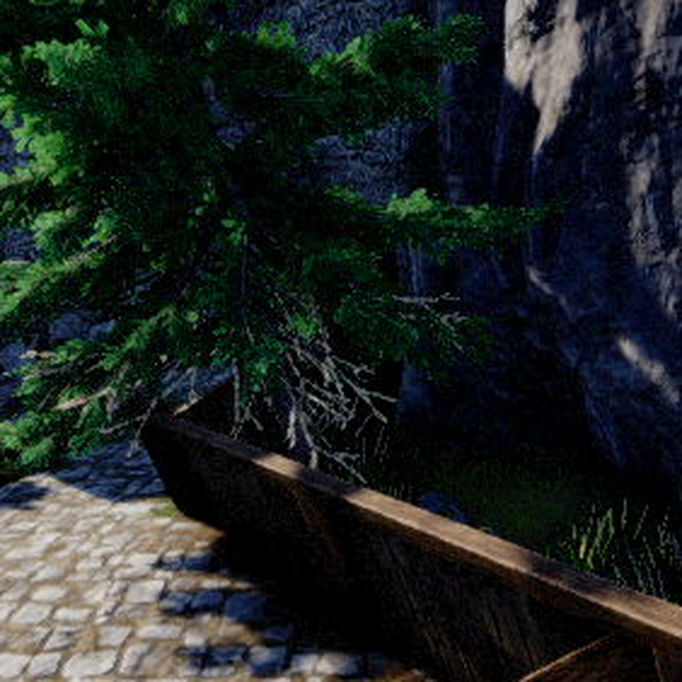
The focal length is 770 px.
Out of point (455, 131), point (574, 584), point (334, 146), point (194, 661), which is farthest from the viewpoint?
point (334, 146)

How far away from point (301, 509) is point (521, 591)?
2.27m

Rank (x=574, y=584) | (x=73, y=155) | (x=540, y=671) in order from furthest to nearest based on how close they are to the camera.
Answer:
(x=73, y=155) > (x=540, y=671) > (x=574, y=584)

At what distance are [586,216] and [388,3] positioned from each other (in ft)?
21.9

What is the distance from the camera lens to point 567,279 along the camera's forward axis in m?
8.49

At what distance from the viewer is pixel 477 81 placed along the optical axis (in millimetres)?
10737

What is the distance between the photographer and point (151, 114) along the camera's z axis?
6.89 meters

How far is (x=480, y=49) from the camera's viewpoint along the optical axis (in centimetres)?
1069

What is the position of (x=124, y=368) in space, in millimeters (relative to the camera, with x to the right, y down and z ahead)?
(-1992, 301, 7153)

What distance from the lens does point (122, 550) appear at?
7742 mm

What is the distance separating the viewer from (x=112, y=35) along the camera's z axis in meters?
7.24

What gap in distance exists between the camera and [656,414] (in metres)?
7.99

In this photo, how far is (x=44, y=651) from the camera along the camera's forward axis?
20.6 feet

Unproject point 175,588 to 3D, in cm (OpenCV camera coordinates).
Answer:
(-153, 232, 691)

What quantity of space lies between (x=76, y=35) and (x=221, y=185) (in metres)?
1.83

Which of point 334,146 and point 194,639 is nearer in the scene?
point 194,639

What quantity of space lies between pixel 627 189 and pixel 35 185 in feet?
18.7

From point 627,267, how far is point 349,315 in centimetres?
370

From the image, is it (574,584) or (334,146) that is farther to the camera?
(334,146)

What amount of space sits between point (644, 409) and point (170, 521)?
5.20 metres

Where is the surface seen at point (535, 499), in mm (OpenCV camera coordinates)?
(2515, 2093, 9798)

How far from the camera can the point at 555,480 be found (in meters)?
10.1

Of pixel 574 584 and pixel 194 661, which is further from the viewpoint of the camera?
pixel 194 661
